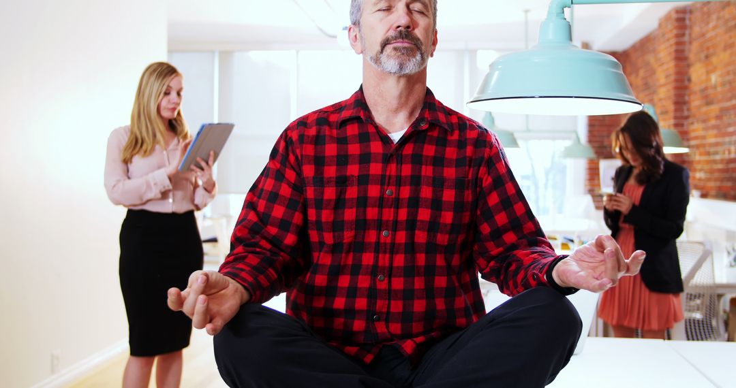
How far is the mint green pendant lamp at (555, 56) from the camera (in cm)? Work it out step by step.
Edge pixels: (467, 104), (641, 104)
Real size ≈ 35.6 cm
Apparent size = 641 - 467 = 174 px
Focal length ≈ 700 px
Depth = focal length · real size / apparent size = 700 · 35.6 / 174 = 143.2 cm
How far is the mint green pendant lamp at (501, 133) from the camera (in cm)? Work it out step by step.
Edge pixels: (484, 112), (515, 148)
Real size ≈ 32.2 cm
Apparent size = √((515 - 484)² + (148 - 112)²) = 48 px
Depth = focal length · real size / apparent size = 700 · 32.2 / 48 = 469.6 cm
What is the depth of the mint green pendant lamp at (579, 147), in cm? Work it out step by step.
Edge pixels: (574, 136), (596, 156)
Real size ≈ 30.4 cm
Apparent size = √((596 - 574)² + (156 - 136)²) = 30 px
Depth = focal length · real size / apparent size = 700 · 30.4 / 30 = 709.3 cm
